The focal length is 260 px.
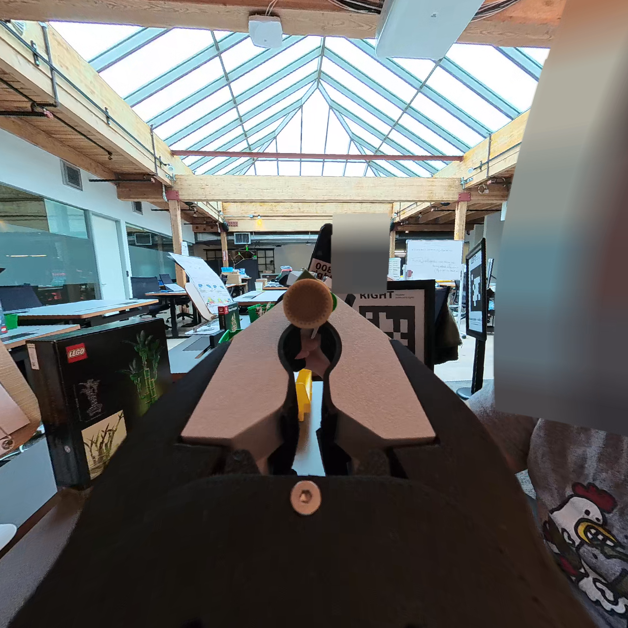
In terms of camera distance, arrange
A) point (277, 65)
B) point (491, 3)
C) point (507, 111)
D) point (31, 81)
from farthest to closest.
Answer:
point (507, 111), point (277, 65), point (31, 81), point (491, 3)

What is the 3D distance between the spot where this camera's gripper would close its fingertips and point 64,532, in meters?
0.515

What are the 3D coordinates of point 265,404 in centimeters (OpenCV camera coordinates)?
(-1.3, 2.5, 7.2)

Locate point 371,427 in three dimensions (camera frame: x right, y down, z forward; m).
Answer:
(0.015, 0.028, 0.066)

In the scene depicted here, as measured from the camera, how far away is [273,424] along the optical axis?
0.069 metres

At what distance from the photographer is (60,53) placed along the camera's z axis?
322.7 centimetres

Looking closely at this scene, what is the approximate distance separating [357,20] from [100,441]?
290.6 centimetres

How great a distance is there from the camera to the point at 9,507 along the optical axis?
1.332 feet

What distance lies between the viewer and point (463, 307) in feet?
15.339

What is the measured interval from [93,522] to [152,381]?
0.552 m

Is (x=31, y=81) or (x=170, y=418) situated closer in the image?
(x=170, y=418)

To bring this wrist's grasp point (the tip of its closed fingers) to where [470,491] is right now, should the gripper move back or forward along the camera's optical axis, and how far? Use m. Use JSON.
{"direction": "back", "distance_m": 0.099}

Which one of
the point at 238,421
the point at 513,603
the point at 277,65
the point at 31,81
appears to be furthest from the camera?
the point at 277,65

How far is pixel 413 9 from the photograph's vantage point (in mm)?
1630

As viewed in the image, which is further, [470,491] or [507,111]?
[507,111]

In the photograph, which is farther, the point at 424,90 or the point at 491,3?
the point at 424,90

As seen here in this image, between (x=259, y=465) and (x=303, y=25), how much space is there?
117.12 inches

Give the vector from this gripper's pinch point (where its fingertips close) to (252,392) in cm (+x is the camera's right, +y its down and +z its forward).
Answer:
(-1.7, 3.7, -7.7)

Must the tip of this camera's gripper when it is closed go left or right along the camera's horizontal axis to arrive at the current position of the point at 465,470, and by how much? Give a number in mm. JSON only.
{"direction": "right", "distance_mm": 34}

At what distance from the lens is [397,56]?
75.28 inches

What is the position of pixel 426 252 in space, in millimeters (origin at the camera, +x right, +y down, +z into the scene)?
(1640, -907, 3858)

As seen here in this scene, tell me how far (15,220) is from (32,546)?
227.17 inches

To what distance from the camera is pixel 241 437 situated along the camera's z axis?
2.55 inches

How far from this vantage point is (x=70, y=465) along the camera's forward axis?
401mm

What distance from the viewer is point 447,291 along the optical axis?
1.206 meters

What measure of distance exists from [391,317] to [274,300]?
1.603m

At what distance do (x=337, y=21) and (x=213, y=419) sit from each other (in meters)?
2.960
